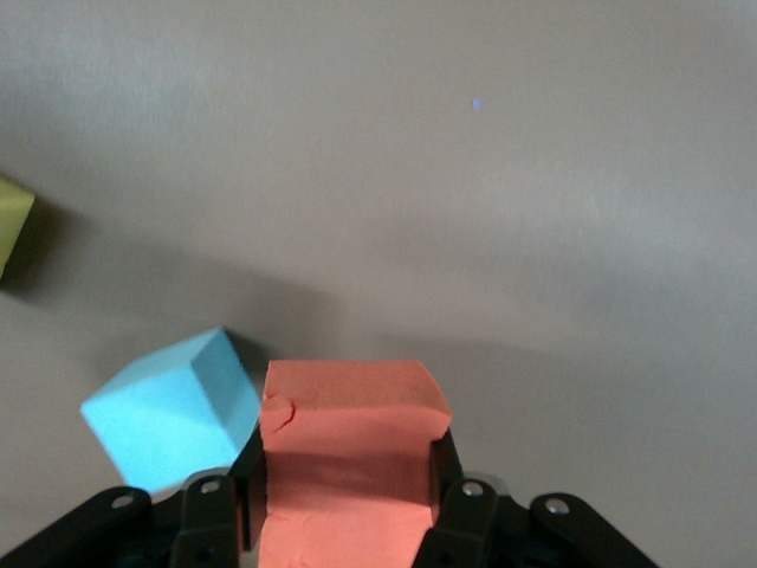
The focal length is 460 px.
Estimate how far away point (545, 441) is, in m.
0.311
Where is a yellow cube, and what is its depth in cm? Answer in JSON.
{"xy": [17, 200], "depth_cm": 24.6}
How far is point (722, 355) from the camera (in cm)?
30.2
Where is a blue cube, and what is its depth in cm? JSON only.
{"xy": [174, 417], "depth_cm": 23.1}
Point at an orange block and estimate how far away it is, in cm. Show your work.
Position in the image: (348, 426)
Edge pixels: (267, 463), (428, 465)
Size in pixels = sqrt((428 - 267)**2 + (465 - 463)**2) = 161 px
Physical size ~ 4.8 cm
Depth = focal length * physical size / size in pixels = 460 * 4.8 / 161 = 13.7 cm
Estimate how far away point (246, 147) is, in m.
0.256
